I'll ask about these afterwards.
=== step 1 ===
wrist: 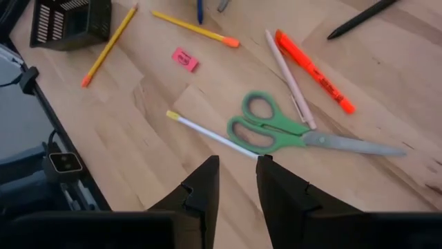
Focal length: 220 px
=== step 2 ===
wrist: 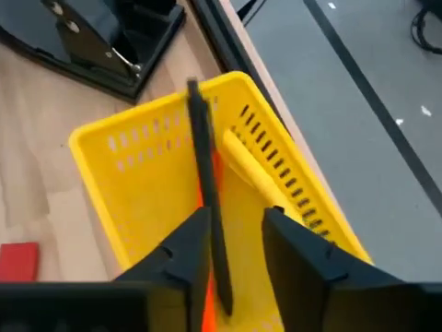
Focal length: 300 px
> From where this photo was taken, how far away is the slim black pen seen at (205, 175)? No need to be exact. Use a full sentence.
The estimated depth of the slim black pen seen at (205, 175) from the camera is 184 millimeters.
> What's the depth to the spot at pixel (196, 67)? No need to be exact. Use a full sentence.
The range from the camera to the spot at pixel (196, 67) is 256 millimeters.
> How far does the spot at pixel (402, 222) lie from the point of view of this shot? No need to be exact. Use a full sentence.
From where the picture was taken, the spot at pixel (402, 222) is about 1192 millimeters away.
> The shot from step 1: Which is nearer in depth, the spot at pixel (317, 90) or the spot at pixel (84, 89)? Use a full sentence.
Of the spot at pixel (84, 89) and the spot at pixel (317, 90), the one nearer the lens is the spot at pixel (317, 90).
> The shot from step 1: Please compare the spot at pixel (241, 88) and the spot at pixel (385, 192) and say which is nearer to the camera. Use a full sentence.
Of the spot at pixel (241, 88) and the spot at pixel (385, 192), the camera is closer to the spot at pixel (385, 192).
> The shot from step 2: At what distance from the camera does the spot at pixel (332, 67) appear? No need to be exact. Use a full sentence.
The depth at the spot at pixel (332, 67) is 1441 millimeters.
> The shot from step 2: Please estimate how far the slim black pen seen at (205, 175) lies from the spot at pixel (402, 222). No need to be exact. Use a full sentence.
The direct distance between the slim black pen seen at (205, 175) and the spot at pixel (402, 222) works out to 1258 millimeters.
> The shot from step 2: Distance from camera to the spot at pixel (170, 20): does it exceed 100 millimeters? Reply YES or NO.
YES.
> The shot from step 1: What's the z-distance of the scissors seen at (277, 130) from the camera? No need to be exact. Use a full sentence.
From the lens, the scissors seen at (277, 130) are about 282 millimeters away.
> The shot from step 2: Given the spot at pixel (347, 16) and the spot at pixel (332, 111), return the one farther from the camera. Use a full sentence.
Measured from the camera, the farther of the spot at pixel (347, 16) and the spot at pixel (332, 111) is the spot at pixel (347, 16).
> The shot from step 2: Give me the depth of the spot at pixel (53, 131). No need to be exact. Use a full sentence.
The camera's distance to the spot at pixel (53, 131) comes out to 214 millimeters.
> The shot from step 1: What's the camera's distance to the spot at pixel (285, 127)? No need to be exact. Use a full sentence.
The depth of the spot at pixel (285, 127) is 275 millimeters.
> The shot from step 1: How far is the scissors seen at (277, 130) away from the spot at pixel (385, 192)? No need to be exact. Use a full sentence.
The distance from the scissors seen at (277, 130) to the spot at pixel (385, 192) is 130 millimeters.
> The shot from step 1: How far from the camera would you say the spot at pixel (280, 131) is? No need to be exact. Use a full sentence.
The estimated depth of the spot at pixel (280, 131) from the camera is 279 millimeters.
